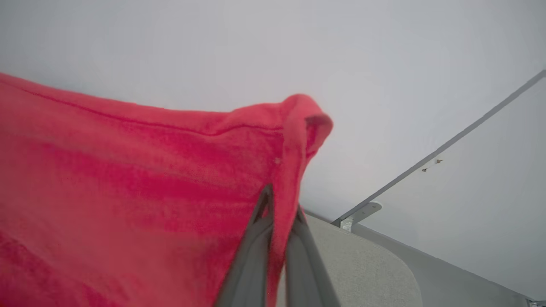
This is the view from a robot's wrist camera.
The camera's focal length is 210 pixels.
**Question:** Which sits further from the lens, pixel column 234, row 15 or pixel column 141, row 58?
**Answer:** pixel column 141, row 58

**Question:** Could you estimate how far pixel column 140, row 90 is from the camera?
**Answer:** approximately 17.9 in

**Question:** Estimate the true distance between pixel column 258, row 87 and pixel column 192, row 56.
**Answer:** approximately 4.9 in

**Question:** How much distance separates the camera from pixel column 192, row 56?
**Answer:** approximately 14.3 in

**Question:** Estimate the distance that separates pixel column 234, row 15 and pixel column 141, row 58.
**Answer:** approximately 8.3 in

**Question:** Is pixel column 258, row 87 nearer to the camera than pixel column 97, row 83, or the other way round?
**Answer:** pixel column 258, row 87

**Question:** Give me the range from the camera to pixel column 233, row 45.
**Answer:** approximately 13.1 in

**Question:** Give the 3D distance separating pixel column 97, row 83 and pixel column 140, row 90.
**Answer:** approximately 4.3 in

